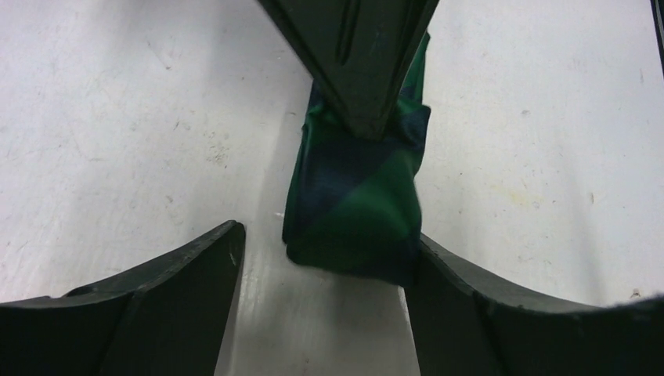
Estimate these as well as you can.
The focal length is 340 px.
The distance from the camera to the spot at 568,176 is 7.2 in.
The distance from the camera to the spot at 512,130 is 7.3 in.
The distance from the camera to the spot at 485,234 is 6.6 in.
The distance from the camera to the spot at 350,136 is 4.8 in.
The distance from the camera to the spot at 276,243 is 6.1 in.
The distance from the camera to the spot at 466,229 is 6.6 in.
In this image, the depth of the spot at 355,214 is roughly 4.4 in.
